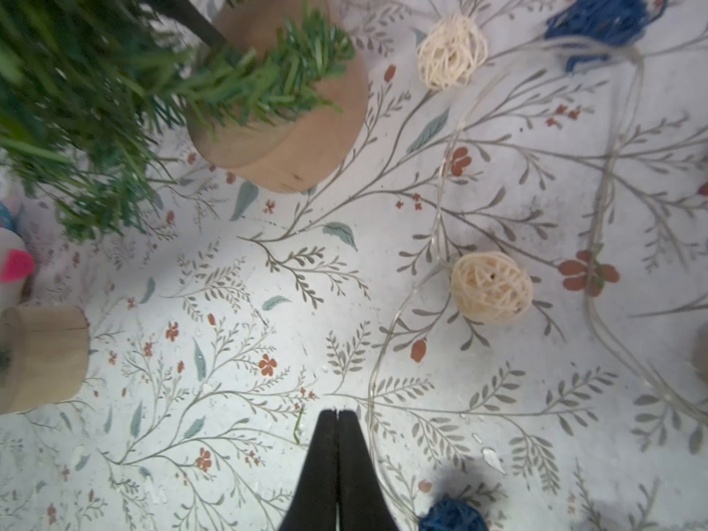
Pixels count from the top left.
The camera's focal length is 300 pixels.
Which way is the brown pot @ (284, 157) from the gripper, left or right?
Should be left.
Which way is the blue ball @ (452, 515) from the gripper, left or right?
Should be right.
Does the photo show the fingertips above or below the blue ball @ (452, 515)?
In the photo, the fingertips are above the blue ball @ (452, 515).
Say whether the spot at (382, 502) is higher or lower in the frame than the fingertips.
In the frame, the spot at (382, 502) appears lower than the fingertips.
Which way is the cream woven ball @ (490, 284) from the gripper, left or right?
Should be right.
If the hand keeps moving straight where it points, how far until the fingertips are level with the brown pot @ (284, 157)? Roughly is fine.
11 cm more.
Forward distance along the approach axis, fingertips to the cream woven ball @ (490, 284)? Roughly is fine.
4 cm or so.
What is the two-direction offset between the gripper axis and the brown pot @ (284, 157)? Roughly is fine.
Shift 3 cm to the left and 6 cm up.
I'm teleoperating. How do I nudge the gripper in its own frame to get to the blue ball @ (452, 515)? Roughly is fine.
The hand-frame displacement from the fingertips to the blue ball @ (452, 515) is 5 cm to the right, 7 cm down and 1 cm forward.
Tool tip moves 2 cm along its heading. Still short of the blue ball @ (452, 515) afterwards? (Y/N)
N
